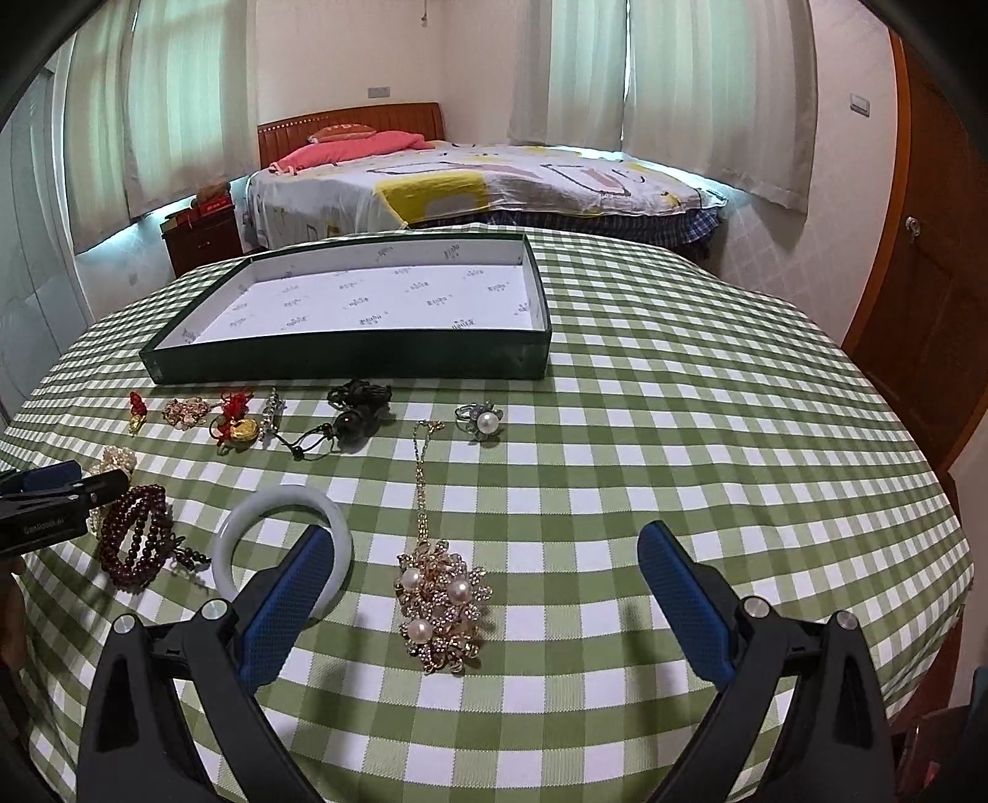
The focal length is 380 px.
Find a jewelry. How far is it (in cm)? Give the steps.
Location: (481, 419)
Opposite edges: (467, 431), (493, 404)
Size in the image = √((493 − 467)² + (431 − 404)²) = 37 px
Physical size ≈ 1.9 cm
Distance = focal length × physical size / size in the image = 380 × 1.9 / 37 = 19.5 cm
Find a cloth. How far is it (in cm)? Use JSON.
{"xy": [691, 403], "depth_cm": 22.1}
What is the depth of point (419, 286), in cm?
34.0
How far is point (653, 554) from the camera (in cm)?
10.0
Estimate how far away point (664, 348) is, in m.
0.269
